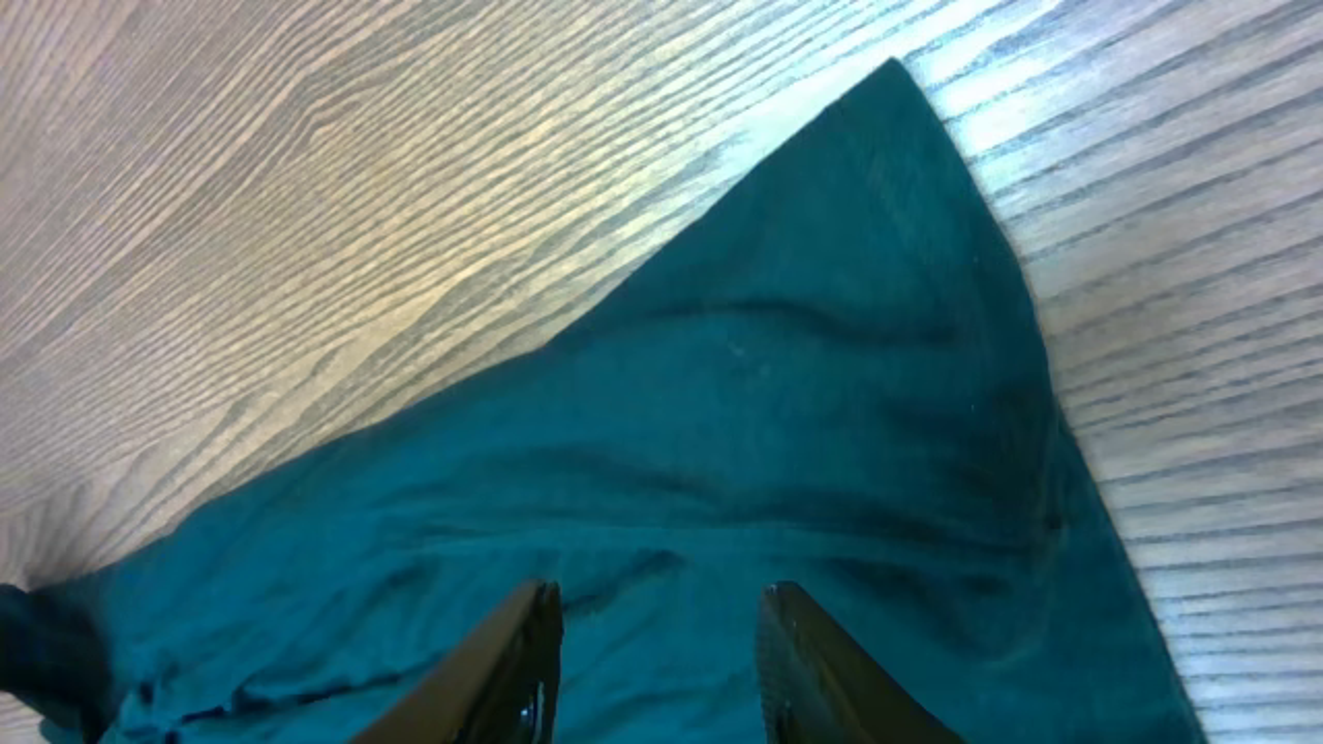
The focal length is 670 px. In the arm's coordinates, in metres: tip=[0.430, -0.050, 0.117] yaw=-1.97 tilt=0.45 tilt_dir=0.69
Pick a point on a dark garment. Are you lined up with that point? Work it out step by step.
Dark garment: at (782, 422)
Where the gripper would land: (815, 404)
Gap right in the picture ≈ -0.010 m
Gap up in the picture ≈ -0.007 m
Picture right, in the arm's axes = (cos(yaw), sin(yaw)) = (cos(-1.97), sin(-1.97)) = (-0.389, -0.921)
Picture up, in the arm's axes = (-sin(yaw), cos(yaw)) = (0.921, -0.389)
Move = gap right × picture right + gap up × picture up = -0.010 × (-0.389, -0.921) + (-0.007) × (0.921, -0.389) = (-0.003, 0.012) m
Goal = tip + move = (0.430, -0.050) + (-0.003, 0.012) = (0.427, -0.038) m
Length of the move = √((-0.003)² + 0.012²) = 0.012 m
Lined up (within 0.02 m)? 0.012 < 0.02, so yes
